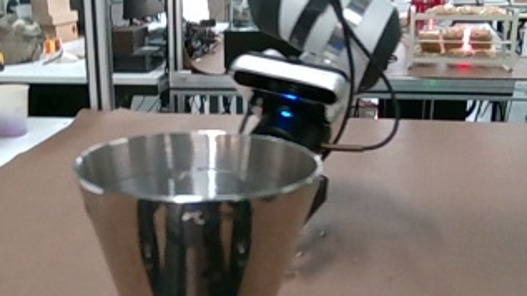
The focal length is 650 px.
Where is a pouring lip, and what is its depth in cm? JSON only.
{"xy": [188, 200], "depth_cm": 9.4}
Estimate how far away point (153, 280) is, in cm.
10.1
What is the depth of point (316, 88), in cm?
53.6
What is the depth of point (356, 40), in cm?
58.8
